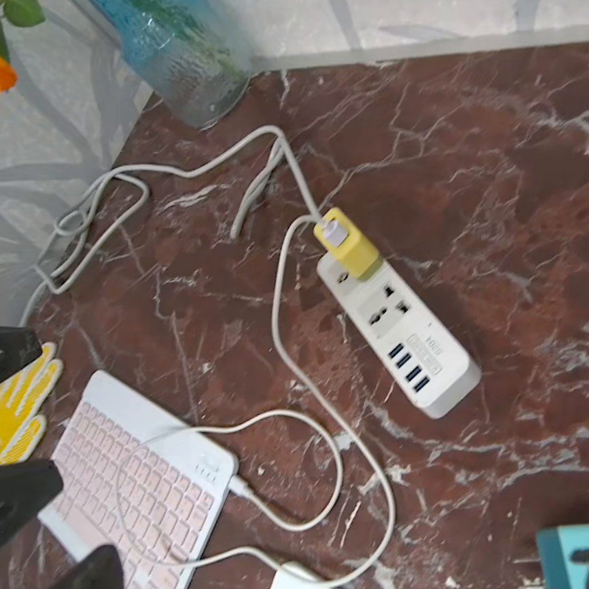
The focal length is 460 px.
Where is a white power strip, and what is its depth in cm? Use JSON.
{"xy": [433, 367], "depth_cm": 32.1}
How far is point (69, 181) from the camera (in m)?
0.715
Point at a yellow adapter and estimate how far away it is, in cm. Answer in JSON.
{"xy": [336, 232], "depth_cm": 33.1}
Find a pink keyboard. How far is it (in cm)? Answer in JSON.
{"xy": [176, 473], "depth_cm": 42.4}
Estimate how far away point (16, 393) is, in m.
0.595
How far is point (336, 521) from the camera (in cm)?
34.5
